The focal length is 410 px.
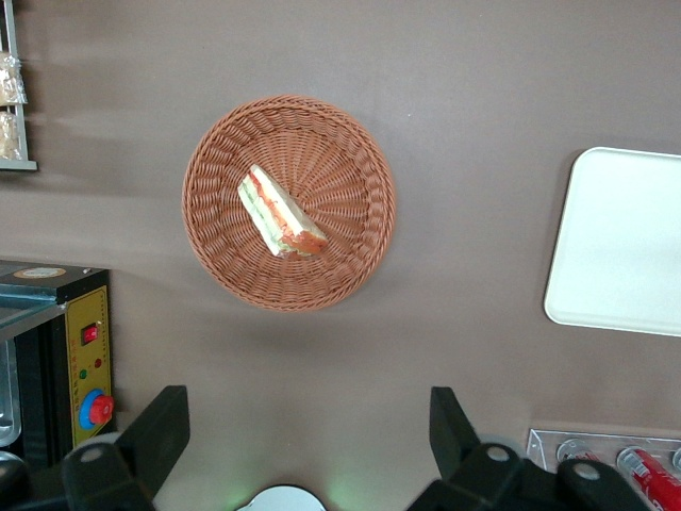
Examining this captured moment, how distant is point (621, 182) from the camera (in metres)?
0.591

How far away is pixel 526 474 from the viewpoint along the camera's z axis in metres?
0.101

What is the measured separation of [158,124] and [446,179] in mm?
429

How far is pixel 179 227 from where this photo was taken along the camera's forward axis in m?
0.630

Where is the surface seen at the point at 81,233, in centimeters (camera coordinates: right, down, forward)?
(-40.7, -4.3, 63.7)

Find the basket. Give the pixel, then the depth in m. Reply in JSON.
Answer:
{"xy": [213, 245], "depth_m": 0.601}

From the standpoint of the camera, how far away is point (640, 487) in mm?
619

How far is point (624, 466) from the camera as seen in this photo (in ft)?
2.136

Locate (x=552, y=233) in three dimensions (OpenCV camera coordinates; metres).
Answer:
(0.312, -0.041, 0.612)

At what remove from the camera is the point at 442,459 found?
0.421 feet

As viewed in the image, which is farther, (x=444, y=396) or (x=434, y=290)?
(x=434, y=290)

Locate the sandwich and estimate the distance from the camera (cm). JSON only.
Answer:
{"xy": [279, 213], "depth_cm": 52.1}

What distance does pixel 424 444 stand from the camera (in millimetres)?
689

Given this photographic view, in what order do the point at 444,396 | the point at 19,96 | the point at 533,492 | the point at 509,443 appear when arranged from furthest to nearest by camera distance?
1. the point at 509,443
2. the point at 19,96
3. the point at 444,396
4. the point at 533,492

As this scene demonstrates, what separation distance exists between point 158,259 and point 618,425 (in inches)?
31.01

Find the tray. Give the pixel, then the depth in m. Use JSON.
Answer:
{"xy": [623, 241], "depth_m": 0.607}

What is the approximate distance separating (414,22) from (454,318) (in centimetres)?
43.1

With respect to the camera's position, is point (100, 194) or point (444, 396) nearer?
point (444, 396)

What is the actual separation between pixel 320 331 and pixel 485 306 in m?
0.260

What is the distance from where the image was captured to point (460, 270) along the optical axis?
0.629 meters
